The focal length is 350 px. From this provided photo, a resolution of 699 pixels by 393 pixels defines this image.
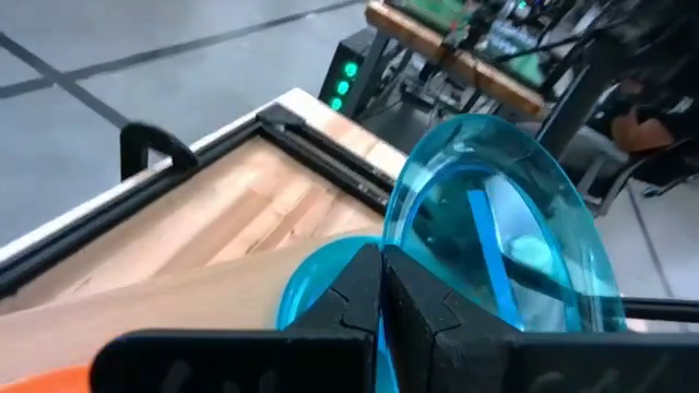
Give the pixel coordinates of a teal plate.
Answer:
(514, 235)

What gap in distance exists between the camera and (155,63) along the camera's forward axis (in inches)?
75.73

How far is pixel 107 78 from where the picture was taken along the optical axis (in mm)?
1713

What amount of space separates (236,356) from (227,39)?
273.3 cm

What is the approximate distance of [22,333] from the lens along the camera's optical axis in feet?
0.536

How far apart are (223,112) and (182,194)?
158.3 centimetres

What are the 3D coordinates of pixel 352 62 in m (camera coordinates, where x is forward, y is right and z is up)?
(1.856, 0.001, 0.718)

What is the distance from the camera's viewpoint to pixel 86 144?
1.412m

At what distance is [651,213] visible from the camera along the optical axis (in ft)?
10.454

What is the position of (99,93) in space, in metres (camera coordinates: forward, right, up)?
(1.628, -1.174, 0.493)

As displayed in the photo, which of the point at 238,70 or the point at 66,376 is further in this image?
the point at 238,70

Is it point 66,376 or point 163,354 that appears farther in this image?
point 66,376

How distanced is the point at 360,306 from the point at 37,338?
0.183 metres

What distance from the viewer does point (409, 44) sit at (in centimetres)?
132.1

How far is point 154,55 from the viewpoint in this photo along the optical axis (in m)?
1.972

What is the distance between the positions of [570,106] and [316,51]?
8.567ft

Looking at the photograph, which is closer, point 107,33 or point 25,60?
point 25,60

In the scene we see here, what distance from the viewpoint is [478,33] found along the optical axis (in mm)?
1390
